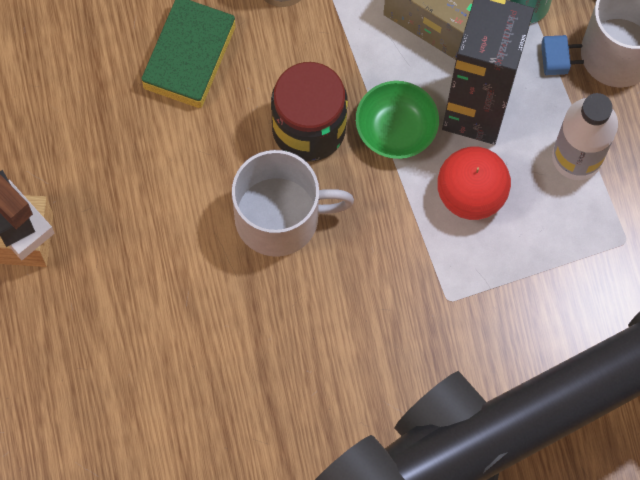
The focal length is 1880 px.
the charger at (557, 55) depth value: 2.04 m.
viewer distance to the mug at (280, 202): 2.01 m.
the box at (486, 68) z-depth: 1.85 m.
the jar at (309, 111) camera range: 1.94 m.
distance between the mug at (280, 202) and the jar at (309, 111): 0.12 m.
camera range to the spot at (518, 228): 2.01 m.
straight-line distance the box at (486, 68) to the charger at (557, 55): 0.21 m.
